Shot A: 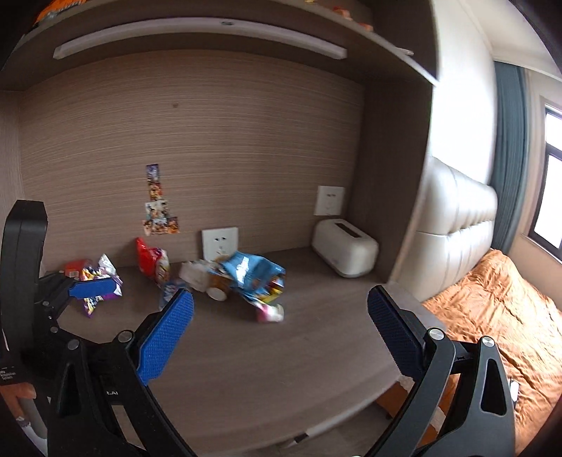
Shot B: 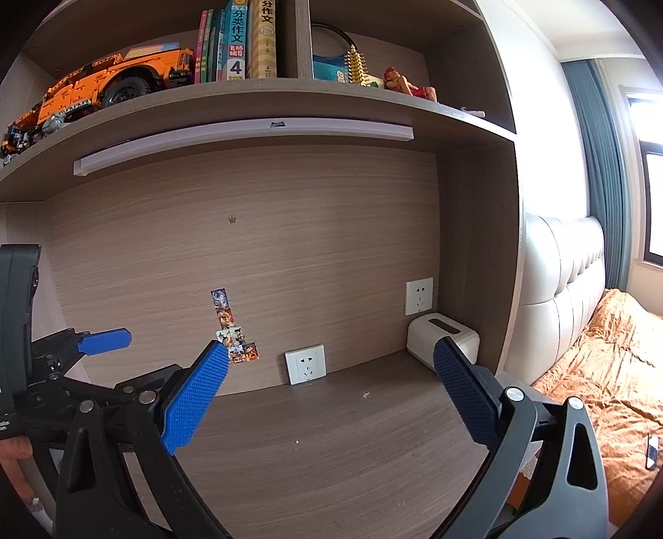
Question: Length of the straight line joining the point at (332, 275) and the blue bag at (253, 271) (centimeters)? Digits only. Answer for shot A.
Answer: 23.2

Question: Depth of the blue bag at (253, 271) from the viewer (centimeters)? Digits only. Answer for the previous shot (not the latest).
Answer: 36.1

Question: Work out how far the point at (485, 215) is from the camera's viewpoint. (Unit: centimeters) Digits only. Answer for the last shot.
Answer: 44.4

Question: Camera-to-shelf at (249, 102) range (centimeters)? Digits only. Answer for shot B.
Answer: 20.9

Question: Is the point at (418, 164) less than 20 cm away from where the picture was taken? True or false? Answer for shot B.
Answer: False

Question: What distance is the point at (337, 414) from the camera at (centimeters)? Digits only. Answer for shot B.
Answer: 42.6

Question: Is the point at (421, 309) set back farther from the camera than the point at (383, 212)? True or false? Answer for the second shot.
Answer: True

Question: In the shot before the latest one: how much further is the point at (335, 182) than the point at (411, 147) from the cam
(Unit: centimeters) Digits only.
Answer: 18.2

